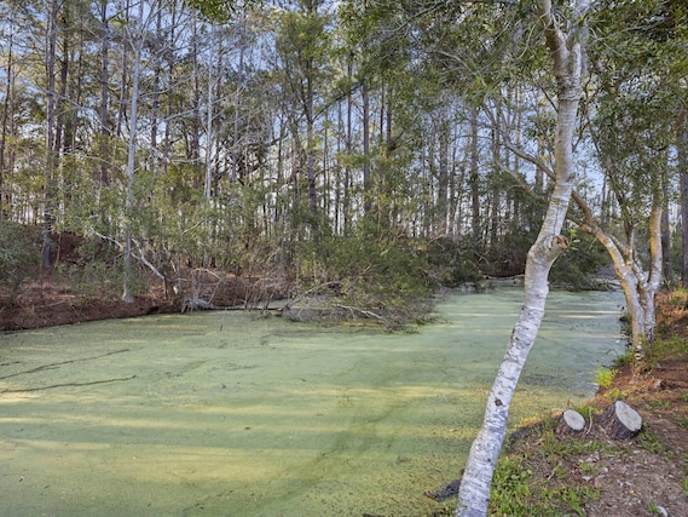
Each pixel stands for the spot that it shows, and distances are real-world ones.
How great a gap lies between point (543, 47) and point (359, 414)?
2548 millimetres

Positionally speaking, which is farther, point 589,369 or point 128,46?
point 128,46

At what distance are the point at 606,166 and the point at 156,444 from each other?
442 centimetres

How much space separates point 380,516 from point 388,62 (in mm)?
3448

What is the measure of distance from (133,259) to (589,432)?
731cm

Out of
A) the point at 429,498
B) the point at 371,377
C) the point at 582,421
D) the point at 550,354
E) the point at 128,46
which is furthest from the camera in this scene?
the point at 128,46

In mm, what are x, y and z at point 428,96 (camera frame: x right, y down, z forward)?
(803, -1544, 4257)

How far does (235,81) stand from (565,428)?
12.4m

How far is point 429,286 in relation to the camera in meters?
9.64

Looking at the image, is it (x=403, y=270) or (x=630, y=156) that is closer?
(x=630, y=156)

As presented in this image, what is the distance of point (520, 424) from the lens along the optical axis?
2.99 m

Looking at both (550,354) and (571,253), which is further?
(571,253)

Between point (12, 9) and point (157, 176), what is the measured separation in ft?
19.9

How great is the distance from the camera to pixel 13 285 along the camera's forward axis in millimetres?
5854

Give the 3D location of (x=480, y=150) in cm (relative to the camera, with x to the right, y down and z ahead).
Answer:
(183, -144, 600)

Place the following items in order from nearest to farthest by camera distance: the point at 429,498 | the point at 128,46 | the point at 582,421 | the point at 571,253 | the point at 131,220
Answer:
the point at 429,498 → the point at 582,421 → the point at 131,220 → the point at 128,46 → the point at 571,253

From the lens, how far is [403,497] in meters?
2.14

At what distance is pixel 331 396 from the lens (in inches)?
141

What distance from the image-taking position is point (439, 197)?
12.2m

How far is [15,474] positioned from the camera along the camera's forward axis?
225cm

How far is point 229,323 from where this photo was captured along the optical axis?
22.2 ft

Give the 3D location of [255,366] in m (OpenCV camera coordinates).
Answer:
(-0.89, 1.08, 4.43)

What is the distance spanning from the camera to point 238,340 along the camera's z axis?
562 centimetres
